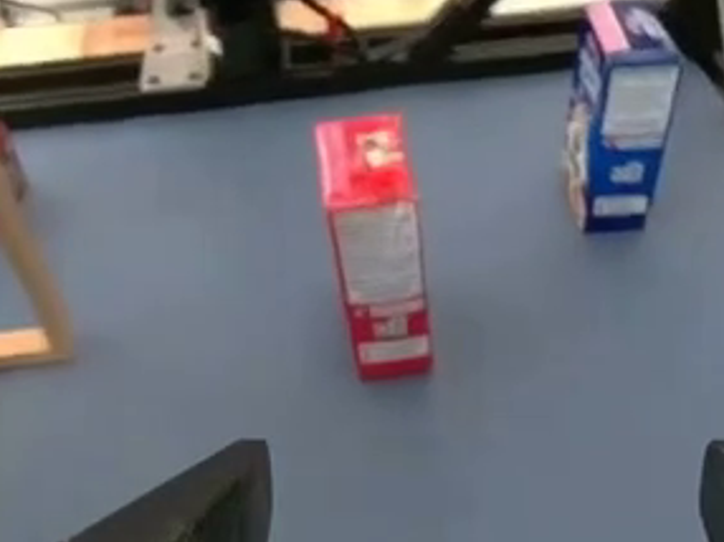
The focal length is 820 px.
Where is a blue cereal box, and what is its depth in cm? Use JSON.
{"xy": [624, 84], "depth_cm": 44.7}
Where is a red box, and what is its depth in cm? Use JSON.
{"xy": [365, 173], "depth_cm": 36.7}
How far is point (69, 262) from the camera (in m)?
0.513
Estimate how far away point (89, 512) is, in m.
0.389
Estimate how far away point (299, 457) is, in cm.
40.9
